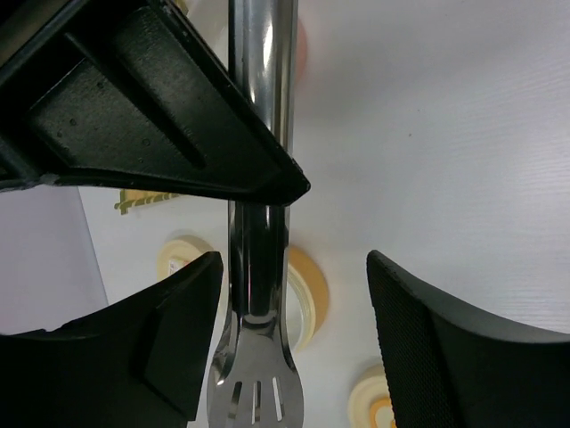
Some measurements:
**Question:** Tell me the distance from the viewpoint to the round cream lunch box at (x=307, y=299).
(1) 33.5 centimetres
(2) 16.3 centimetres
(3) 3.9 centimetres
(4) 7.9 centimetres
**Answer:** 1

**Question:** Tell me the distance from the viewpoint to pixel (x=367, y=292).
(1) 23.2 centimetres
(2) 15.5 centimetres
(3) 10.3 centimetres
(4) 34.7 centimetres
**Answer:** 4

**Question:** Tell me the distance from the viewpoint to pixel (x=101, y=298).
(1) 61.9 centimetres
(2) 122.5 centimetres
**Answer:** 1

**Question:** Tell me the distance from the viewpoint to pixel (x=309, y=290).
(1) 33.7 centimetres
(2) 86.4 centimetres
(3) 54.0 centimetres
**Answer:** 1

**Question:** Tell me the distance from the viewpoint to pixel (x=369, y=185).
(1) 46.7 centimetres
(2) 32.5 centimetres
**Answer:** 2

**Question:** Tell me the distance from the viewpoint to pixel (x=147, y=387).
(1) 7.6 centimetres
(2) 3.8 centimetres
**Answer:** 1

